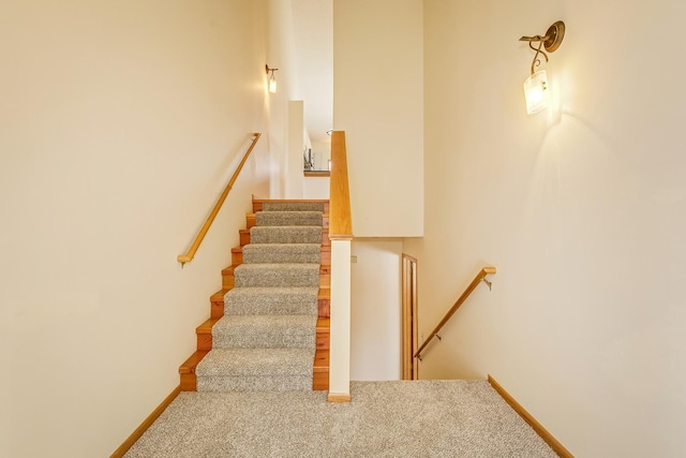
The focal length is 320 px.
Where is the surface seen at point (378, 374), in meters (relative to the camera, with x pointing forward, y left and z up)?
(5.13, -0.57, -2.33)

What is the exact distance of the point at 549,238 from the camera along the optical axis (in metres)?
1.59

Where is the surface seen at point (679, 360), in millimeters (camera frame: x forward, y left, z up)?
(1010, -1057, -415)

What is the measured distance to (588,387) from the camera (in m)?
1.36

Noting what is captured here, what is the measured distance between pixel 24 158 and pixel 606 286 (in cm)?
213

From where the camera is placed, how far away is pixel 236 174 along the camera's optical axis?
316 centimetres

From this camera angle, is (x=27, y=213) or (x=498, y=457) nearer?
(x=27, y=213)

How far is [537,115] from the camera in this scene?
66.6 inches

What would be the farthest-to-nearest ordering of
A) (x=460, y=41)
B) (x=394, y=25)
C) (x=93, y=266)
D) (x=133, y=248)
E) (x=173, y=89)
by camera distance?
(x=394, y=25) → (x=460, y=41) → (x=173, y=89) → (x=133, y=248) → (x=93, y=266)

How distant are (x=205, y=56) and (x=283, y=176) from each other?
3.66 metres

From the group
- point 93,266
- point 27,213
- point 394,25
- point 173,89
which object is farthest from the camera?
point 394,25

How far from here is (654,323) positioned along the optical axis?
1080 millimetres

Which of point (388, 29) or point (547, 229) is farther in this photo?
point (388, 29)

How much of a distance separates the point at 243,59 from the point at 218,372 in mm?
3183

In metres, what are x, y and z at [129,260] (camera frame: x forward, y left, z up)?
(1.55, 1.03, -0.15)

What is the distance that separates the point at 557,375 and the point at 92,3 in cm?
261

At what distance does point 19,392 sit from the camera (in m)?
1.02

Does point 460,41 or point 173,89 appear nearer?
point 173,89

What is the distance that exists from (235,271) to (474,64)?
252 cm

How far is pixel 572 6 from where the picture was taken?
1429 mm

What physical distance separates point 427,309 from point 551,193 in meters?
2.41

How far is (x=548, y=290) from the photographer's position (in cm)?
160

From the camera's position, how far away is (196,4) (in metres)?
2.35
